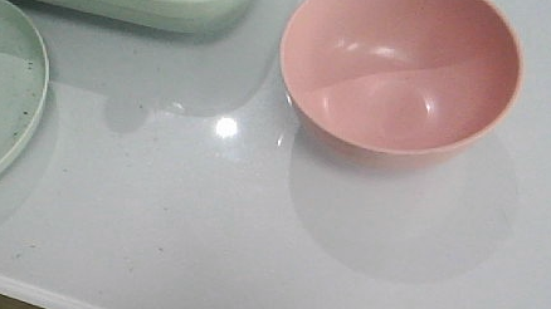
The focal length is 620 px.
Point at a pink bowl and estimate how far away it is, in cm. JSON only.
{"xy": [400, 60], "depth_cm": 39.9}
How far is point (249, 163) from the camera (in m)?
0.393
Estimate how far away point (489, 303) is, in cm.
34.3
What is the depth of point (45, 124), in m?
0.412
